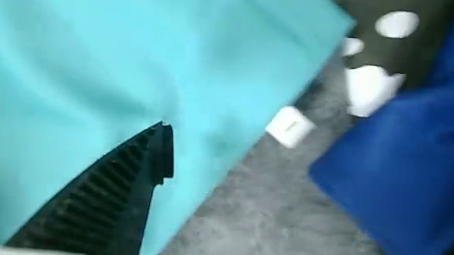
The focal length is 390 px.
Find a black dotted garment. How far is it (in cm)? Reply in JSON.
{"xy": [410, 24], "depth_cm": 13.5}
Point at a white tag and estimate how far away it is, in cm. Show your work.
Position in the image: (290, 126)
Edges: (277, 140), (301, 113)
Size in the image = sqrt((301 - 277)**2 + (140 - 113)**2) = 36 px
Real size ~ 1.6 cm
Distance = focal length * real size / size in the image = 390 * 1.6 / 36 = 17.3 cm
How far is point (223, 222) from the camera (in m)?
0.191
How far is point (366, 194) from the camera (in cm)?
13.6
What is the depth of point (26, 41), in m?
0.163
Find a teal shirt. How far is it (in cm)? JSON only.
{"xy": [78, 19], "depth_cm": 16.1}
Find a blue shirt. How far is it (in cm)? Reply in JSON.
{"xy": [406, 173], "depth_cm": 13.0}
